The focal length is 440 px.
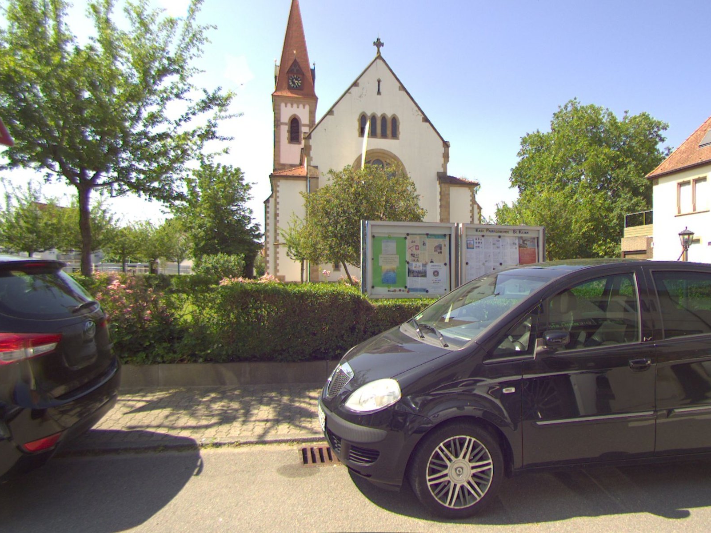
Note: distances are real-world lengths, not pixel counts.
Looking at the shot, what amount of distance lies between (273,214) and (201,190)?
7.56m

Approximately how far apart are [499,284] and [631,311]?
0.95 meters

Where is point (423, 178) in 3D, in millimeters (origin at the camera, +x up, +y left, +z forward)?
(7309, -5914, 37569)

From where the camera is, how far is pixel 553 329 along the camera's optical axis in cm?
414

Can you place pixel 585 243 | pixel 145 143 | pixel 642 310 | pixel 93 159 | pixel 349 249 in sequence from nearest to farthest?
pixel 642 310
pixel 93 159
pixel 145 143
pixel 349 249
pixel 585 243

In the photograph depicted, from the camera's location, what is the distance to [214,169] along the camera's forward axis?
43.2 metres

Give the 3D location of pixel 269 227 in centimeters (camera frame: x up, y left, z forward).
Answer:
(303, 696, 3580)

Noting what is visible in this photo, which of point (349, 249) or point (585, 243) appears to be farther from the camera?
point (585, 243)

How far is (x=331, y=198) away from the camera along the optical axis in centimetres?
1436

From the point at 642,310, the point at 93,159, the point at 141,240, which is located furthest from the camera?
the point at 141,240

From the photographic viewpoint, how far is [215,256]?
33801mm

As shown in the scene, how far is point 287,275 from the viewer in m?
35.9

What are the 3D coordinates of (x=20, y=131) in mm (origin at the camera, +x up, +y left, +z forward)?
(1719, 4433, 6029)

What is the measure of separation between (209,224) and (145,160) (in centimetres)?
3430

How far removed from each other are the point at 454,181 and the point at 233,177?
20.0 metres

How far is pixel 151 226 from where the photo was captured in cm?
3322

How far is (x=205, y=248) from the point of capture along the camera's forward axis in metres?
39.8

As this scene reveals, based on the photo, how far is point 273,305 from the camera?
5.65 m

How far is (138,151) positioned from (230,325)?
3.00 metres

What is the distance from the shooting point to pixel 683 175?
25.8 meters

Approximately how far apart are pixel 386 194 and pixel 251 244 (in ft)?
90.0

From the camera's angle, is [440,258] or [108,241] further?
[108,241]

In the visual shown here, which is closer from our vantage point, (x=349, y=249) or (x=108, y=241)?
(x=349, y=249)
